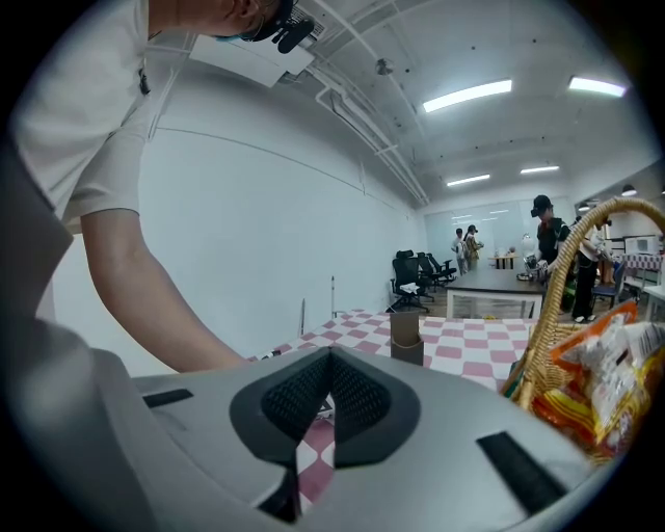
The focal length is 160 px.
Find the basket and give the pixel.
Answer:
[549, 313]

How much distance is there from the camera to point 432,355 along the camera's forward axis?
1.290 feet

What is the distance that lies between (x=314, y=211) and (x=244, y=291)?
99.6cm

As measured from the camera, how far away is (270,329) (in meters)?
1.15

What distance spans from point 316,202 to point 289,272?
2.597 feet

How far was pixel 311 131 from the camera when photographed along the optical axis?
1.55 metres

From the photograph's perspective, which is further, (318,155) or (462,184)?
(462,184)

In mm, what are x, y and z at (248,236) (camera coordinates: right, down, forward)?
(-603, -205, 1067)

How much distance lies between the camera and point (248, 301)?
1.04 m

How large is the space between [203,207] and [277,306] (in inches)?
35.74

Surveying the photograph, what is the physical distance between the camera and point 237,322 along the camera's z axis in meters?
0.97

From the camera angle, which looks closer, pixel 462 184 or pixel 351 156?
pixel 351 156

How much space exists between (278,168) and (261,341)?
4.841ft

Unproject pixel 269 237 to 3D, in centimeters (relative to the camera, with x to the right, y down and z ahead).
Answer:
(-48.5, -21.3, 118.5)

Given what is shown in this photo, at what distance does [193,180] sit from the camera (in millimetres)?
768

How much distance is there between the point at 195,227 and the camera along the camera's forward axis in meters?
0.80

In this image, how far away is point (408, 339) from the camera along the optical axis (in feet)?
1.28

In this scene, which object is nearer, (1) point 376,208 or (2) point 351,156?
(2) point 351,156
